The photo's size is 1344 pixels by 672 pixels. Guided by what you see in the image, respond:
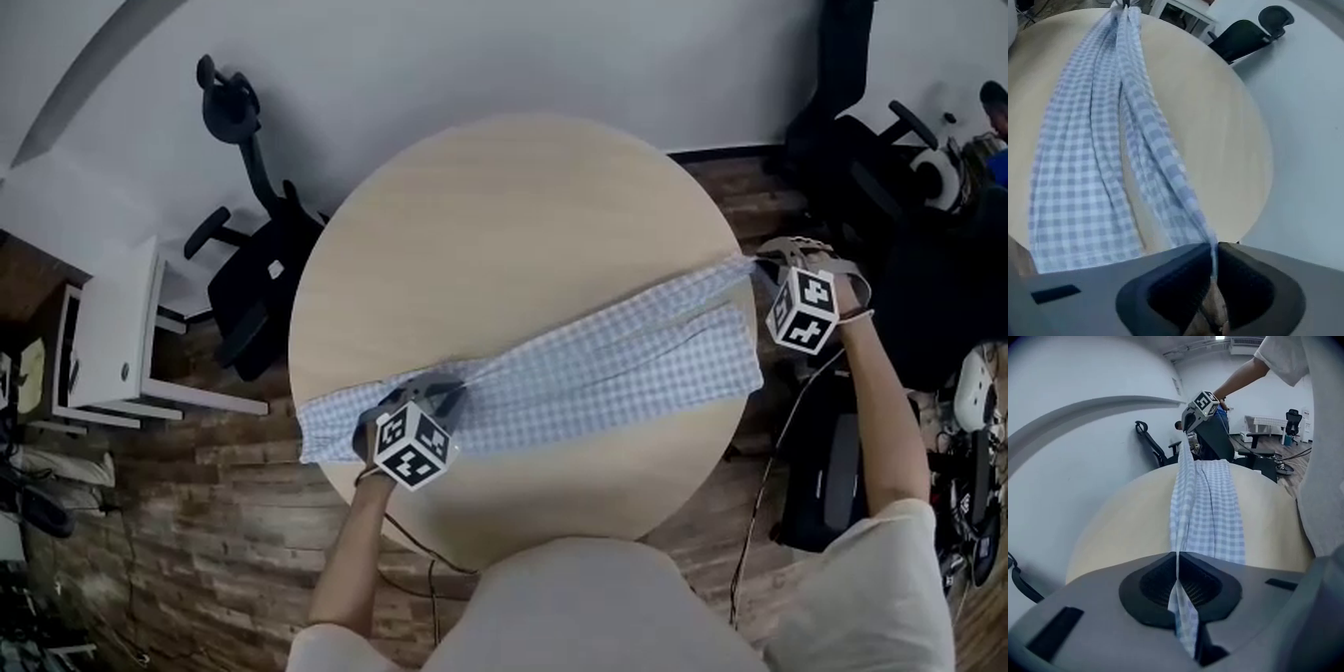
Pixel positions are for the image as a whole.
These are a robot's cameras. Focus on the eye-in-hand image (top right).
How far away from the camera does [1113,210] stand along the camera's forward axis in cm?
23.9

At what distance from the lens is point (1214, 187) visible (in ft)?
1.108

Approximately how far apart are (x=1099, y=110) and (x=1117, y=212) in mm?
200

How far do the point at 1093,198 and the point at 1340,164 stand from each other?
93.9 centimetres

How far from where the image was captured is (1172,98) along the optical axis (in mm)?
395

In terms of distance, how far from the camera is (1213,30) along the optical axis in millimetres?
1189

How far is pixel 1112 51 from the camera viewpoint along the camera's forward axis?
14.56 inches

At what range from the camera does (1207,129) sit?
15.99 inches

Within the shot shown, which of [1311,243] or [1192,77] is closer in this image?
[1192,77]

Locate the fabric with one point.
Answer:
(1154, 146)

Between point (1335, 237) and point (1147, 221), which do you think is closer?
point (1147, 221)

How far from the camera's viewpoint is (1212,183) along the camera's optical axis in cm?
34.1

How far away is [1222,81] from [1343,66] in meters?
0.700

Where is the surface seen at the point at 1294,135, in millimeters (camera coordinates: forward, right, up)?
(688, 673, 199)

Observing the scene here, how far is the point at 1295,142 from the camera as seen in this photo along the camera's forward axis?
68.3 centimetres

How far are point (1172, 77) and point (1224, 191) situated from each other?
0.370 m

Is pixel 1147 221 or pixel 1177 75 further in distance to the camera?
pixel 1177 75

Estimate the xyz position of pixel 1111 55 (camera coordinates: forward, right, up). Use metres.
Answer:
(0.362, -0.192, 0.300)
